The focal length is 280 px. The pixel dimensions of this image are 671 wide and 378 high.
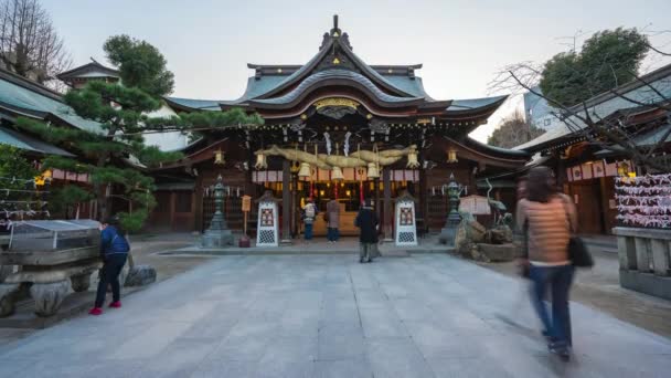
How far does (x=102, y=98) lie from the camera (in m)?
7.00

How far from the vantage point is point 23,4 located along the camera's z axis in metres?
17.2

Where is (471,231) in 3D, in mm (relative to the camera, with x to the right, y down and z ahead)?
(4413, 1376, 8953)

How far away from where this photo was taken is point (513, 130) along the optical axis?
3534cm

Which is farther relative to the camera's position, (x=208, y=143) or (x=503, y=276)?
(x=208, y=143)

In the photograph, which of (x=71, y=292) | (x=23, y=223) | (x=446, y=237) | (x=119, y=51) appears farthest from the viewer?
(x=119, y=51)

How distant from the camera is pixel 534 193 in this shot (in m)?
2.84

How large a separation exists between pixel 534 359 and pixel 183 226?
659 inches

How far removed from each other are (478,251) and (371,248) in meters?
3.27

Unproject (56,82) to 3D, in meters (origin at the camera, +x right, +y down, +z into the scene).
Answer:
(-21.78, -8.32, 21.61)

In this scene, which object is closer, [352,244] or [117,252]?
[117,252]

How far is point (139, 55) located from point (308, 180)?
1678 centimetres

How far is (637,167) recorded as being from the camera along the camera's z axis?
9438mm

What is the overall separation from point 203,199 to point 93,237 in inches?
412

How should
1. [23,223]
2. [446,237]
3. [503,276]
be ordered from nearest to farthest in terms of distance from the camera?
[23,223] → [503,276] → [446,237]

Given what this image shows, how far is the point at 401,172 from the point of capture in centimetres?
1246

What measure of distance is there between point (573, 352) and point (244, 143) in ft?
40.5

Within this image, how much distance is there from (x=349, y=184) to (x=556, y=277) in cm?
1180

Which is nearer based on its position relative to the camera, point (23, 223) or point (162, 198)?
point (23, 223)

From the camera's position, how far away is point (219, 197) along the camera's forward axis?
10.8 m

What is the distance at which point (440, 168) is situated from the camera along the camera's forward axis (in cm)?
1412

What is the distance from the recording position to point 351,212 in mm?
14336

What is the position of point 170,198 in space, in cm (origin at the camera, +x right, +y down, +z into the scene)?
(-944, 54, 1581)
